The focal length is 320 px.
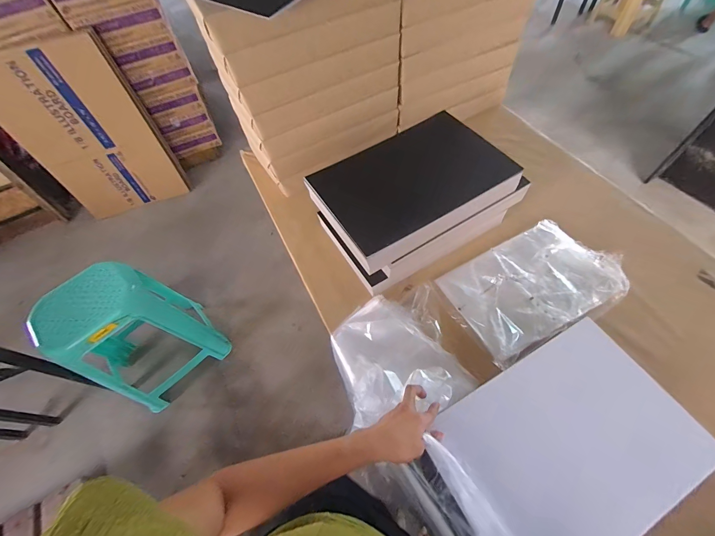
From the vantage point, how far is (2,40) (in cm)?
153.5

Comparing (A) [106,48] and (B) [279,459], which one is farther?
(A) [106,48]

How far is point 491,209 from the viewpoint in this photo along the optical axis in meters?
0.71

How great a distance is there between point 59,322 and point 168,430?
2.500ft

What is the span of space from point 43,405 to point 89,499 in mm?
2271

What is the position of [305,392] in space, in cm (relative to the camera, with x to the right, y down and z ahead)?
(-26.7, 64.2, 163.2)

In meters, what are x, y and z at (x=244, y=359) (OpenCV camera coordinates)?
(-0.626, 0.508, 1.748)

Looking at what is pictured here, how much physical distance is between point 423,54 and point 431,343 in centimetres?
73.7

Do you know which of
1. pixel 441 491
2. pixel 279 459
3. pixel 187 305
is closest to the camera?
pixel 279 459

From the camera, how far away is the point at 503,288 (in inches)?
27.57

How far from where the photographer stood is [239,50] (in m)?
0.60

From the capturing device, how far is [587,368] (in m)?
0.57

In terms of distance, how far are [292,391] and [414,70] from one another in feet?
4.94

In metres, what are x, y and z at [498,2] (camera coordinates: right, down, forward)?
(0.359, -0.674, 0.804)

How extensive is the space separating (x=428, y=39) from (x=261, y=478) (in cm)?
98.0

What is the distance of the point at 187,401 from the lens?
1.65m

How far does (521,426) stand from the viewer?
55.4 cm

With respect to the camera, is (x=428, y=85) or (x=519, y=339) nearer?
(x=519, y=339)

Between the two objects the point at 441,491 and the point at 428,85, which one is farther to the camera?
the point at 428,85

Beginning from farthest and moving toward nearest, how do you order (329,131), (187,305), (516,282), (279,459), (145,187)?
(145,187) → (187,305) → (329,131) → (516,282) → (279,459)

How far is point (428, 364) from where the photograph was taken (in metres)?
0.62

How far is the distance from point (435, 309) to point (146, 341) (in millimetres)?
1679

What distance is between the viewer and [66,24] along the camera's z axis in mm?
1670
